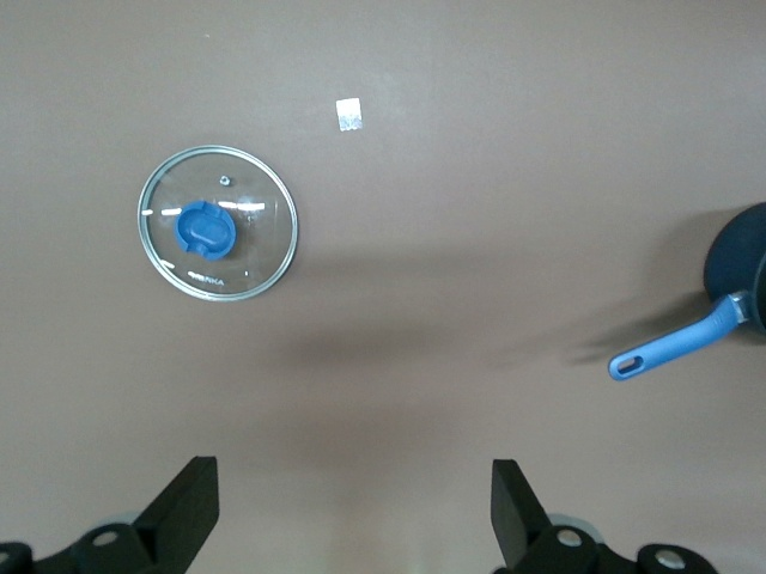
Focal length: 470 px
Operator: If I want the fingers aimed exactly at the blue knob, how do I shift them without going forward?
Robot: 17.0 cm to the left / 9.8 cm up
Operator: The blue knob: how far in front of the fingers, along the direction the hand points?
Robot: roughly 30.7 cm
